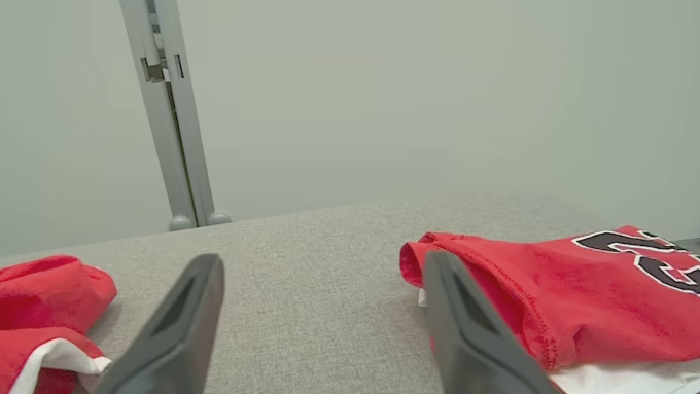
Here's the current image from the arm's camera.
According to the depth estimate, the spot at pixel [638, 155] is 95.0 centimetres from the camera.
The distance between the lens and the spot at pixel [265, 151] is 83.9 centimetres.
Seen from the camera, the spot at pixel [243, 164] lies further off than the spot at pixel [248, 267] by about 41.9 centimetres.
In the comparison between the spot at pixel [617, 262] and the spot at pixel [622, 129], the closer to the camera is the spot at pixel [617, 262].
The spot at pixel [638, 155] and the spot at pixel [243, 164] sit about 69.8 centimetres from each other.
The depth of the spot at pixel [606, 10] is 83.9 centimetres.
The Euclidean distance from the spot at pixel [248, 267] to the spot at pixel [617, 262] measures 27.0 centimetres.
